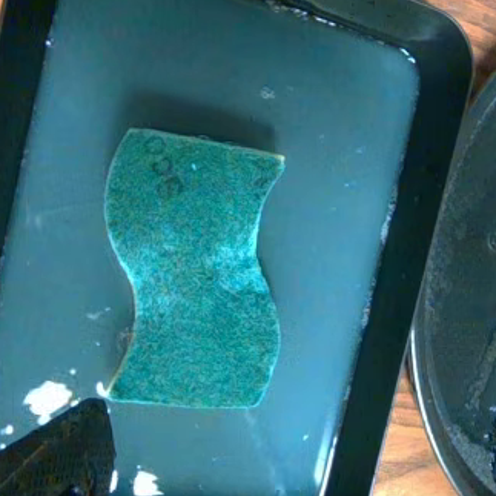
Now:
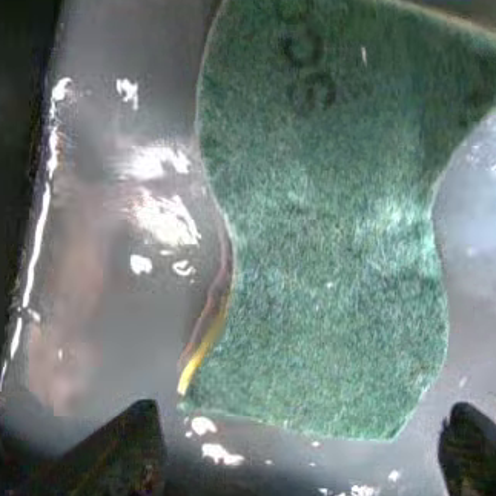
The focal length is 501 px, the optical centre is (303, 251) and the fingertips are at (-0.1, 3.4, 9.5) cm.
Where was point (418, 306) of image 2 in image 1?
[255, 310]
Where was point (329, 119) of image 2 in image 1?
[181, 199]
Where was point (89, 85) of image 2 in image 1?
[37, 204]
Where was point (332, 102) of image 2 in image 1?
[181, 190]
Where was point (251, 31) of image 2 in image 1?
[134, 160]
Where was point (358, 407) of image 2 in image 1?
[228, 383]
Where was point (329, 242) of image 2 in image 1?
[190, 270]
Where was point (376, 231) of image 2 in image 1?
[220, 263]
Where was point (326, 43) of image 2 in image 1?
[174, 163]
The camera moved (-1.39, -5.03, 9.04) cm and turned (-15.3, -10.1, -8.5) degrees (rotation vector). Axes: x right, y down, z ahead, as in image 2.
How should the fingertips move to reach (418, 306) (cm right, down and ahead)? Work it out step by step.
In image 1: (255, 310)
Lens distortion: small
Without the rotation = (255, 310) rotated by (15.3, 10.1, 8.5) degrees = (346, 174)
Shift in y = 174 - 306 = -132 px
Pixels from centre = 174 - 251 = -77 px
Depth = (focal length · move down - pixels from centre · move ahead) / shift = (501 · (-5.03) - (-77) · 9.04) / (-132) = (-2520.03 - (-696.08)) / (-132) = -1823.95 / (-132) = 13.8 cm
Right of the camera = (x - centre x) · depth / focal length = (418 - 303) · 13.8 / 501 = 3.2 cm
Down from the camera = (y - centre y) · depth / focal length = (306 - 251) · 13.8 / 501 = 1.5 cm
From the fingertips = (right, down, depth) - fingertips = (3.2, 1.5, 13.8) - (-0.1, 3.4, 9.5) = (3.3, -1.9, 4.3) cm
Would closing now pinch that exact spot? no
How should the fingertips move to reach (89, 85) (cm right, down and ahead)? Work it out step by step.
In image 1: (37, 204)
Lens distortion: small
Without the rotation = (37, 204) rotated by (15.3, 10.1, 8.5) degrees = (147, 38)
Shift in x = 147 - 89 = 58 px
Pixels from centre = 147 - 303 = -156 px
Depth = (focal length · move right - pixels from centre · move ahead) / shift = (501 · (-1.39) - (-156) · 9.04) / 58 = (-696.39 - (-1410.24)) / 58 = 713.85 / 58 = 12.3 cm
Right of the camera = (x - centre x) · depth / focal length = (89 - 303) · 12.3 / 501 = -5.3 cm
Down from the camera = (y - centre y) · depth / focal length = (85 - 251) · 12.3 / 501 = -4.1 cm
From the fingertips = (right, down, depth) - fingertips = (-5.3, -4.1, 12.3) - (-0.1, 3.4, 9.5) = (-5.2, -7.5, 2.8) cm
Would closing now pinch that exact spot? no
